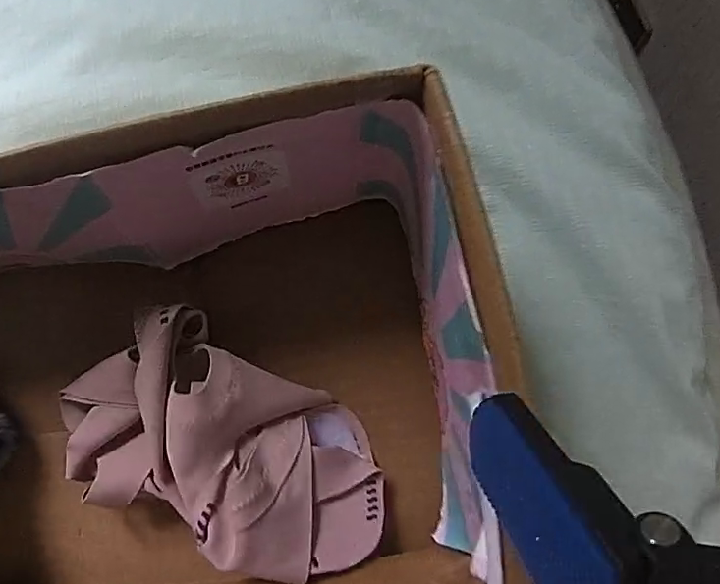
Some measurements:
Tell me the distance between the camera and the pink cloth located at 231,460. approximately 18.9 centimeters
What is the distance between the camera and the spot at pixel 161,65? approximately 24.0 centimeters
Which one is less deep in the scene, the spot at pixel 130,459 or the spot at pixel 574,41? the spot at pixel 130,459
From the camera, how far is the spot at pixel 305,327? approximately 22.2 centimeters
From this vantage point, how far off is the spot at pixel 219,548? approximately 18.2 centimeters
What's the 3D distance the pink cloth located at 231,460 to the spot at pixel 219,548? approximately 3.0 centimeters
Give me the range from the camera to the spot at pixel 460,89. approximately 23.9 centimeters
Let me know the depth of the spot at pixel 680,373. approximately 22.7 centimeters
